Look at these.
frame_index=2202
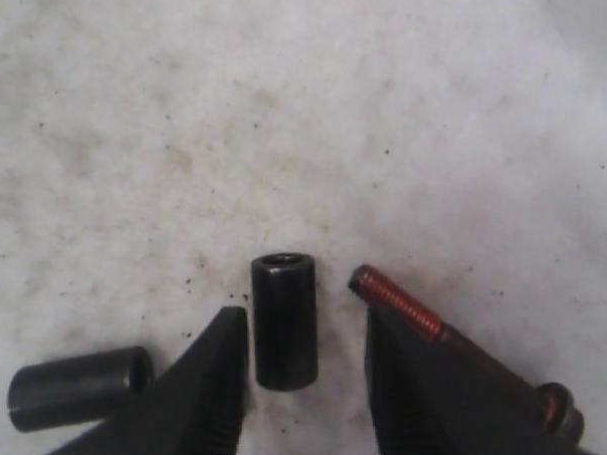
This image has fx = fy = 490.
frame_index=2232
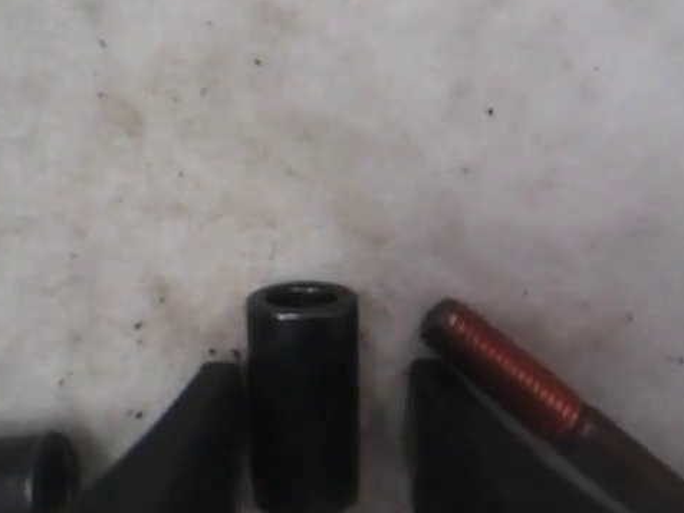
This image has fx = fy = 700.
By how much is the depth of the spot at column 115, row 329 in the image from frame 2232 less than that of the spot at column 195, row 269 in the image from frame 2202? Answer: 2.5 cm
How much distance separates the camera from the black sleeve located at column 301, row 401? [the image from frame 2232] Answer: roughly 10.8 cm
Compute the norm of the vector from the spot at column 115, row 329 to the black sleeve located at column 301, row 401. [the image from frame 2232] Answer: roughly 3.6 cm
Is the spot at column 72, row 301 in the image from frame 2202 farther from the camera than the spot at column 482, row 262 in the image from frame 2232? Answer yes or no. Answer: yes
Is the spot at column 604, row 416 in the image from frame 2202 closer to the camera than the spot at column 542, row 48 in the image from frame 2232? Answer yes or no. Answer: no
